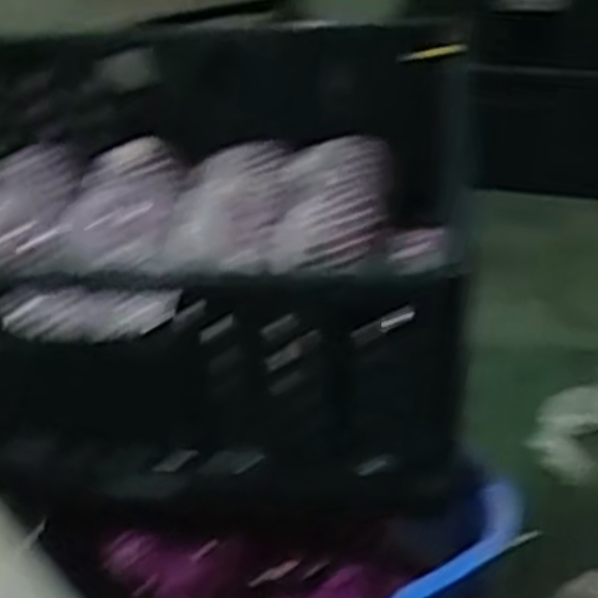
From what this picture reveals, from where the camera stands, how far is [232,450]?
850mm

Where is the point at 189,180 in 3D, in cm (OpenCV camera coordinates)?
(-11.2, -12.0, 98.3)

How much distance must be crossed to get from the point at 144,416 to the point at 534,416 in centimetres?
100.7

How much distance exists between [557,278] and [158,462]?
1.217 m

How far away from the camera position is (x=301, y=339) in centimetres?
73.8

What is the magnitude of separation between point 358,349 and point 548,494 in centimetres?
98.4

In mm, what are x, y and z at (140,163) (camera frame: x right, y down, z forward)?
(-168, -142, 1016)

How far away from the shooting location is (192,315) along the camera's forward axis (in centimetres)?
75.4

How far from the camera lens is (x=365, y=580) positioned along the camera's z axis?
1.023m

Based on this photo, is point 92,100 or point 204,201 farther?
point 92,100

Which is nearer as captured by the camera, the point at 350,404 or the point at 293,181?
the point at 350,404

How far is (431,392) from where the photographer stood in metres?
0.837

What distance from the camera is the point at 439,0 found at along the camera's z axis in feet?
7.022

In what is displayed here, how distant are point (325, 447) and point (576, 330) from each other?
1.161 meters

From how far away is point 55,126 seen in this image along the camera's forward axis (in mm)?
1093

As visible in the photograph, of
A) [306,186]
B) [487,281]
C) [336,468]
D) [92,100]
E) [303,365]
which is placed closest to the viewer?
[303,365]

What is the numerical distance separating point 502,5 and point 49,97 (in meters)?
1.335

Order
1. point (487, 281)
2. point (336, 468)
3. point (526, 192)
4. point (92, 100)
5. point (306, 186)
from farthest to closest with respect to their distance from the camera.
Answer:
point (526, 192)
point (487, 281)
point (92, 100)
point (306, 186)
point (336, 468)

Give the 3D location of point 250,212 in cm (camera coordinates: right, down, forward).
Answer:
(-4.8, -8.3, 94.0)

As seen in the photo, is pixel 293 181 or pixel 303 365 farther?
pixel 293 181

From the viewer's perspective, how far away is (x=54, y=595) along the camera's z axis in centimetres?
59.3

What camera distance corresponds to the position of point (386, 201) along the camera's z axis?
95.6 centimetres

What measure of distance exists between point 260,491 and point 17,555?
0.308 meters
